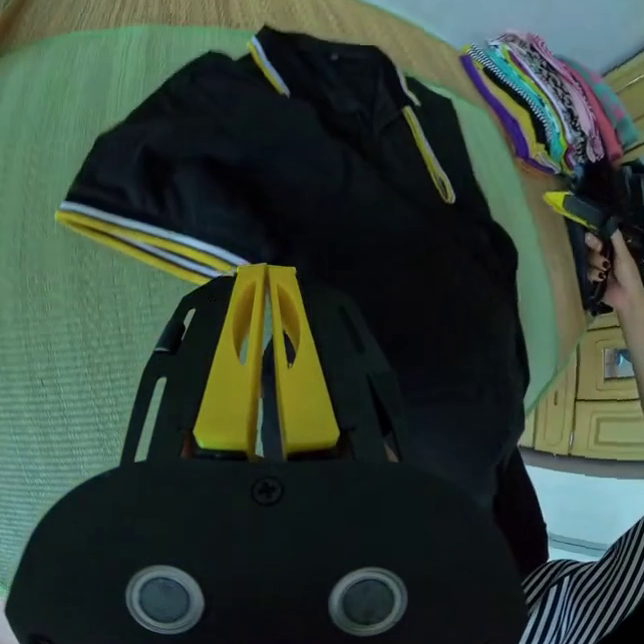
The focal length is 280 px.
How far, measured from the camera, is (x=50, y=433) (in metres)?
0.16

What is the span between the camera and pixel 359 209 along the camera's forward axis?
311 mm

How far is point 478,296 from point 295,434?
42.4cm

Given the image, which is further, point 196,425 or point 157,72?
point 157,72

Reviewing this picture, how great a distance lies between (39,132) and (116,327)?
0.745ft

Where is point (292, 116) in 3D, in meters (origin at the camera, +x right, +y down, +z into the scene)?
(-0.026, -0.233, 0.266)

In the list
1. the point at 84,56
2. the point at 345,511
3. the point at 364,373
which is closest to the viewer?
the point at 345,511

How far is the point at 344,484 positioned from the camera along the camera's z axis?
2.18 inches

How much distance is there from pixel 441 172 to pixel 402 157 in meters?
0.08

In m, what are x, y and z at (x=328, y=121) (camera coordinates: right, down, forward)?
(0.017, -0.244, 0.293)

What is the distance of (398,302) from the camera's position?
0.33 metres

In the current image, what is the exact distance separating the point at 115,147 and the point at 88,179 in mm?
39

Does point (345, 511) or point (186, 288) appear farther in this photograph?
point (186, 288)

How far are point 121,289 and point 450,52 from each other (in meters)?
0.99

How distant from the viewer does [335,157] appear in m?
0.30

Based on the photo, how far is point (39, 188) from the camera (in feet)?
0.49

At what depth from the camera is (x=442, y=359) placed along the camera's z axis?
0.35m

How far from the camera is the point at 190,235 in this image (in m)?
0.21

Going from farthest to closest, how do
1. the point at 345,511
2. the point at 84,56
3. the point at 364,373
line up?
the point at 84,56, the point at 364,373, the point at 345,511

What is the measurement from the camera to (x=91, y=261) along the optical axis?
18.3 centimetres

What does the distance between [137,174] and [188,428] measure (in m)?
0.23

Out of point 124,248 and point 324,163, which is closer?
point 124,248

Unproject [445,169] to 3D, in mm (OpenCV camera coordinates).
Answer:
(217, -242, 406)
